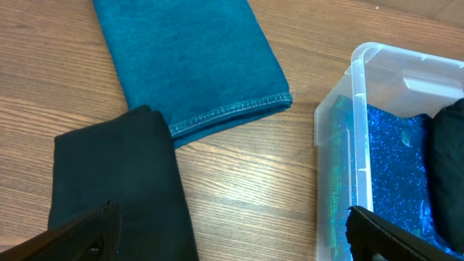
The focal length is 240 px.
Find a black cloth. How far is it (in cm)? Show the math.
Location: (114, 166)
Endpoints: (50, 209), (181, 180)
Size in pixels = sqrt((181 - 50)^2 + (209 - 180)^2) = 134 px
Physical size: about 14.2 cm
Distance = focal length * physical size / size in pixels = 240 * 14.2 / 134 = 25.4 cm
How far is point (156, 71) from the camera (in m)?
0.319
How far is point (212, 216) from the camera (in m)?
0.313
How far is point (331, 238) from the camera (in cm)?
28.7
